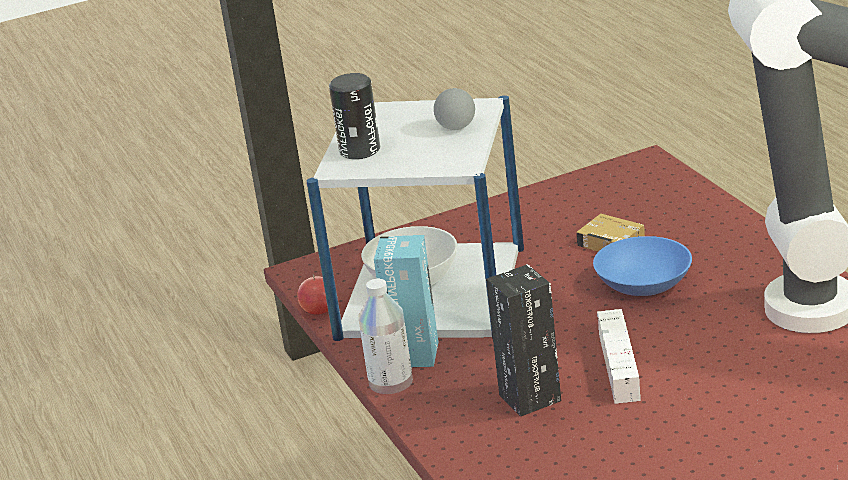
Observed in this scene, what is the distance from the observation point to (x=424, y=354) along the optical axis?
2583 millimetres

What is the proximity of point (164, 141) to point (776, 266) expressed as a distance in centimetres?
319.8

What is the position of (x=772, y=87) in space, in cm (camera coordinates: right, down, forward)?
(49.9, -21.8, 238.4)

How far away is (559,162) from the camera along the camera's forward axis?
5.084m

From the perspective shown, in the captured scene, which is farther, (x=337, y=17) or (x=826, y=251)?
(x=337, y=17)

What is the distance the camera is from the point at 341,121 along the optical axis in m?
2.578

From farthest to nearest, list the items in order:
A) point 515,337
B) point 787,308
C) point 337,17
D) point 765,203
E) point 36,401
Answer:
point 337,17
point 765,203
point 36,401
point 787,308
point 515,337

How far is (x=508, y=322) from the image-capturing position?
2376 mm

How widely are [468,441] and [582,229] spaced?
0.588 meters

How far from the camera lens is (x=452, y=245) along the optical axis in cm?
279.8

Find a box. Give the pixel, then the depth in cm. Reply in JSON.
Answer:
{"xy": [607, 232], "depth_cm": 284.4}

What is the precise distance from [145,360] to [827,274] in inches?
90.30

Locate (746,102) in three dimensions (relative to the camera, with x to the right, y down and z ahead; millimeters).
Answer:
(1027, -438, 5302)

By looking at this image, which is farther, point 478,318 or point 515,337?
point 478,318

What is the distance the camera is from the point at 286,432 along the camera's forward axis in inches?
157.16

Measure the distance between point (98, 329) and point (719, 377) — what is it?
2.439 meters

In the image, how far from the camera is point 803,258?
249.3cm

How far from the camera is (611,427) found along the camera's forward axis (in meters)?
2.399
